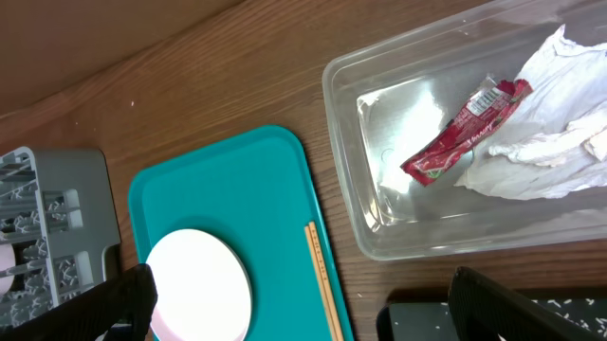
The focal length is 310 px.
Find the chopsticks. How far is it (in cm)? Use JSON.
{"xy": [321, 275], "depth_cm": 38.1}
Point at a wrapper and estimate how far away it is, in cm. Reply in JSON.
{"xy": [459, 133], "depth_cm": 31.4}
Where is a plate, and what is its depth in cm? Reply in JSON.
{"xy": [198, 283], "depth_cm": 44.9}
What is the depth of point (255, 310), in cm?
41.7
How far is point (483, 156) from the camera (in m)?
0.310
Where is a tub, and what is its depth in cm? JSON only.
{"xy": [346, 189], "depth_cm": 27.4}
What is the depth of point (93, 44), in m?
0.452
